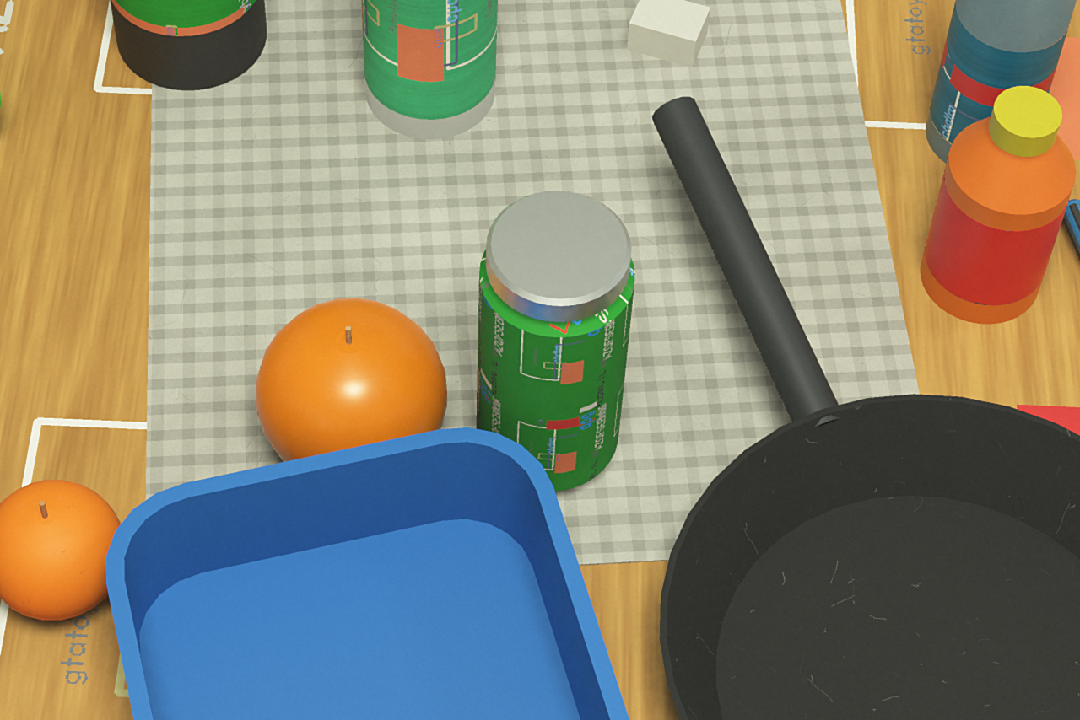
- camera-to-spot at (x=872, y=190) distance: 121.1 cm.
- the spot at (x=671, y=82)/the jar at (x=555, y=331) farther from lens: The spot at (x=671, y=82).
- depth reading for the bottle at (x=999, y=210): 110.0 cm.
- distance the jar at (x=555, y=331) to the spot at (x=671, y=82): 28.4 cm.
